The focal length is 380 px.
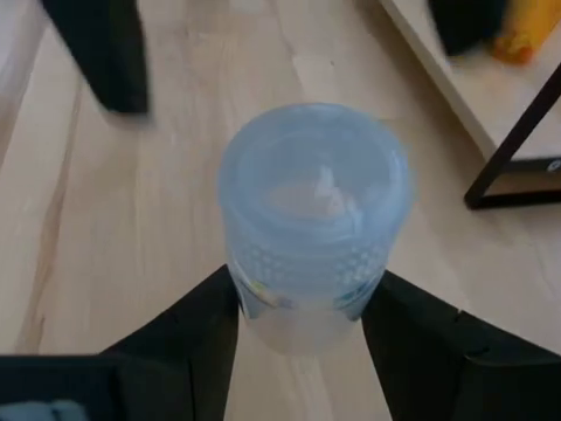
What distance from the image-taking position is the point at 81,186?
248 mm

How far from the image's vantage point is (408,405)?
76mm

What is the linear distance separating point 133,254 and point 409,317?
7.26 inches

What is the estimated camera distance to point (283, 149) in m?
0.06

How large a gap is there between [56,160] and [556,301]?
333 millimetres

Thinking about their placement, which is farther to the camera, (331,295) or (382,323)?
(382,323)

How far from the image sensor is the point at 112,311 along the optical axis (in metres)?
0.20

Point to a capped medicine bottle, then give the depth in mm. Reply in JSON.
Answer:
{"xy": [313, 211], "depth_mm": 55}

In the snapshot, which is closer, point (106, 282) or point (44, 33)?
point (106, 282)

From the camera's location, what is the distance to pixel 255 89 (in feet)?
1.07

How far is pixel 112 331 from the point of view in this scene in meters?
0.19

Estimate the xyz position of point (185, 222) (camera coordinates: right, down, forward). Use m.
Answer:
(-0.061, 0.008, 0.238)

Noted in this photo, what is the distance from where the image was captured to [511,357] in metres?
0.06

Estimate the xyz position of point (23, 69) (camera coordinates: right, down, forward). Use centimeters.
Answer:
(-22.8, -12.5, 32.2)

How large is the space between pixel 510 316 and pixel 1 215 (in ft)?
1.02

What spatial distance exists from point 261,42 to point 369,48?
0.11 meters

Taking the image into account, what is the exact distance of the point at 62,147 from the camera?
269mm

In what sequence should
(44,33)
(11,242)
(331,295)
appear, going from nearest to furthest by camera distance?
(331,295)
(11,242)
(44,33)
